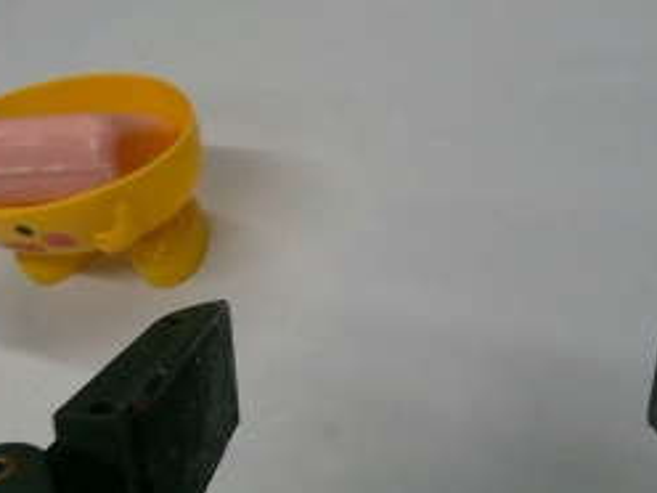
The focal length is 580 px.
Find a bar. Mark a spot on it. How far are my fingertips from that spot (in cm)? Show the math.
Where the fingertips would meet: at (441, 348), depth ≈ 11.2 cm
Bar: at (22, 157), depth ≈ 18.4 cm
Forward = object depth − fingertip depth = 18.4 − 11.2 = 7.2 cm
Right of the fingertips ≈ -12.9 cm
Down from the fingertips ≈ -5.7 cm
Distance = √(forward² + right² + down²) = √(7.2² + (-12.9)² + (-5.7)²) = 15.8 cm
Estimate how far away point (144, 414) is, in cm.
6.8
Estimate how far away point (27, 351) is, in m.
0.228
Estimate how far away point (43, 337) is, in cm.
23.0
